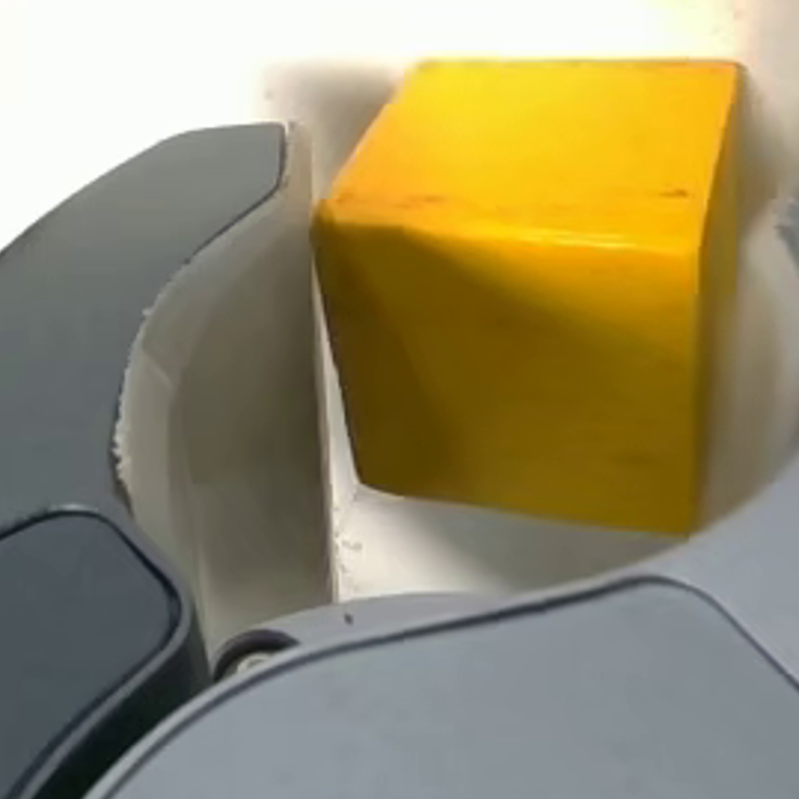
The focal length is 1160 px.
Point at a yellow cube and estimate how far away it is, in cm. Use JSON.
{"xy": [545, 286], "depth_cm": 11.5}
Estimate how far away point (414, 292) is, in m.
0.121
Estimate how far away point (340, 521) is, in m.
0.210
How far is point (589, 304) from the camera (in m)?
0.114
